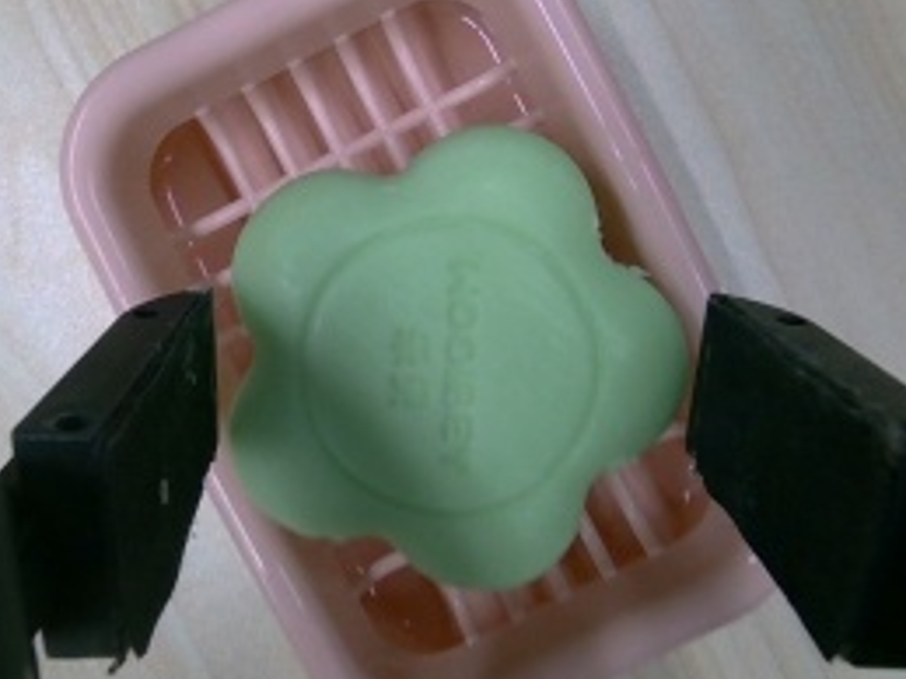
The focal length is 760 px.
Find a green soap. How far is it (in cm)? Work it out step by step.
Location: (470, 362)
Edges: (455, 582), (465, 131)
Size in the image = √((465 - 455)² + (582 - 131)²) = 451 px
True size ≈ 6.1 cm
Distance = focal length · true size / size in the image = 760 · 6.1 / 451 = 10.3 cm
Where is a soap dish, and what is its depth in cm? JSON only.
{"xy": [411, 40], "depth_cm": 12.9}
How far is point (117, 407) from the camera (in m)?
0.069
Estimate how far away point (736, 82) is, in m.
0.145
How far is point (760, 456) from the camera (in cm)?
8.3
